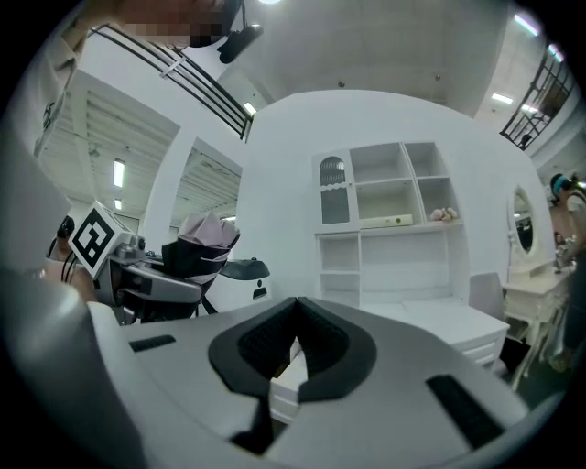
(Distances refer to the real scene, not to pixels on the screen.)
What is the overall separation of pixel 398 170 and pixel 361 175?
1.001 feet

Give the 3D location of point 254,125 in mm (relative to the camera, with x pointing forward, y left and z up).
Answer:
(1990, 729, 1830)

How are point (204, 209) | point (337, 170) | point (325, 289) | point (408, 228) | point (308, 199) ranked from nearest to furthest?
point (408, 228), point (337, 170), point (325, 289), point (308, 199), point (204, 209)

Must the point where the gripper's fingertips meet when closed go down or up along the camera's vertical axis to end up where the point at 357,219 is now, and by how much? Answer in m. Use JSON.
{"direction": "up", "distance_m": 0.128}

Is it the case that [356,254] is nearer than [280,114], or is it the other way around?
[356,254]

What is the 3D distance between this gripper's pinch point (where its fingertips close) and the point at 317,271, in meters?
0.799

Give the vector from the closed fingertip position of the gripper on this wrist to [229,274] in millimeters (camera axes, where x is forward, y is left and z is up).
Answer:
(670, 402, -208)

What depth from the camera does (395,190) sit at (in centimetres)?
85.0

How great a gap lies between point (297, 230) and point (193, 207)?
163.62 inches

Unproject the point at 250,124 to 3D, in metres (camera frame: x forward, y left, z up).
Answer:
(2.127, 0.857, 2.014)

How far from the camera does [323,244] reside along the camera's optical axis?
3.296 ft

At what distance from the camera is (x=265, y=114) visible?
1921 millimetres

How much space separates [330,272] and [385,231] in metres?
0.432

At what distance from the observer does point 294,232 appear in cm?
126.7

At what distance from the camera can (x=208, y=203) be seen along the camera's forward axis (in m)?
3.595

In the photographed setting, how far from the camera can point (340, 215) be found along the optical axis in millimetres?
847

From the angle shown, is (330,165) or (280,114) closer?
(330,165)

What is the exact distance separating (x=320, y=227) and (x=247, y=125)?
252.1cm

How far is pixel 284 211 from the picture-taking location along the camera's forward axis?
4.446 ft

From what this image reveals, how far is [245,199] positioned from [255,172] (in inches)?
14.67

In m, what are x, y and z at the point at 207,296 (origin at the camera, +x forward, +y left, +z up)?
(0.705, 0.537, -0.391)

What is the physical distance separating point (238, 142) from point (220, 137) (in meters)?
0.348

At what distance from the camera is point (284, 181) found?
142.0 cm

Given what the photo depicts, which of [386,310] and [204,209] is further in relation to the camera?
[204,209]

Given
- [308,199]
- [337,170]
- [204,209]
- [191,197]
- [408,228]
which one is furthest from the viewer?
[204,209]

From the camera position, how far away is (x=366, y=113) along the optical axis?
1099mm

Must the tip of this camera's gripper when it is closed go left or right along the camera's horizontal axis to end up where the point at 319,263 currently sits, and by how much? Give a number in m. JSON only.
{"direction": "right", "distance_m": 0.155}
